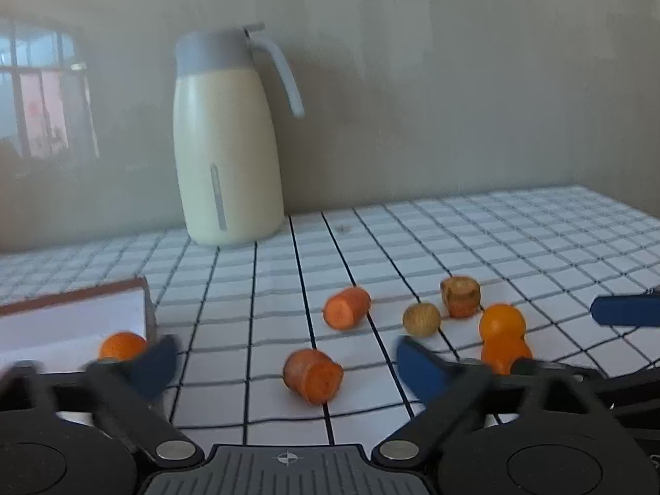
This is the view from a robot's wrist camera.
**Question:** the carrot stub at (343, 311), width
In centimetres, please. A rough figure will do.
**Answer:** 3 cm

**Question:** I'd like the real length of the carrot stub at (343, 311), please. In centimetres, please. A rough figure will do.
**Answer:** 4 cm

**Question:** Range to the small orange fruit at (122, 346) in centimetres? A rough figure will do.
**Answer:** 22 cm

